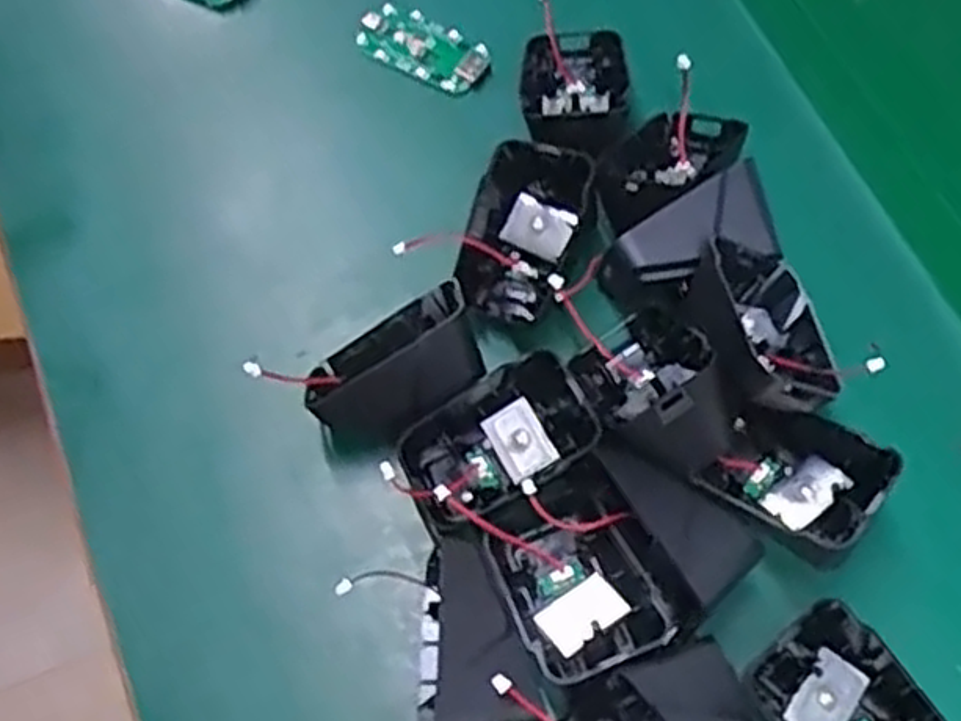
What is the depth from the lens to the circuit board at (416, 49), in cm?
48.2
